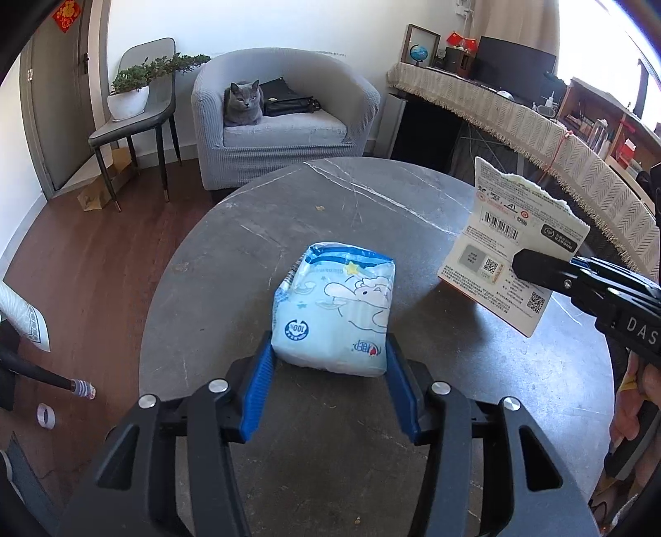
Question: What distance separates the point at (279, 79) from the grey armchair located at (285, 124) in m?
Answer: That's roughly 0.494 m.

Question: Locate the torn card package and estimate the distance from the camera (m).
Answer: (512, 252), 0.124 m

Question: I'd like the distance from the camera to the point at (368, 203). (in m)
Answer: The camera is 0.241 m from the point at (368, 203).

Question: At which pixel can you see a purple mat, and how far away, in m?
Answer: I don't see the purple mat anywhere in the frame.

Question: Give the pixel coordinates of a black bag.
Answer: (289, 99)

Question: which one is more distant the point at (408, 172) or the soft pale-blue tissue pack
Answer: The farther one is the point at (408, 172).

